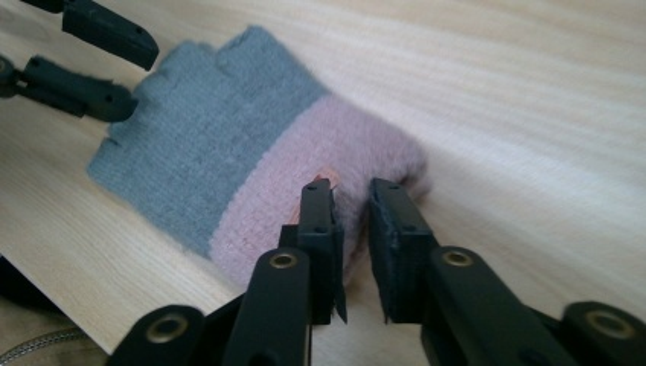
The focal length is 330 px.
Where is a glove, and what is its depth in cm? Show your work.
Location: (221, 128)
Edges: (198, 253), (321, 84)
Span in pixels = √((321 − 198)² + (253 − 84)²) = 209 px
Actual span ≈ 10.0 cm
Depth = focal length × actual span ÷ span in pixels = 330 × 10.0 ÷ 209 = 15.8 cm
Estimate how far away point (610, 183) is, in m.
0.127
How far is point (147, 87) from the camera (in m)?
0.180
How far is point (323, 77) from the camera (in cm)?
16.9
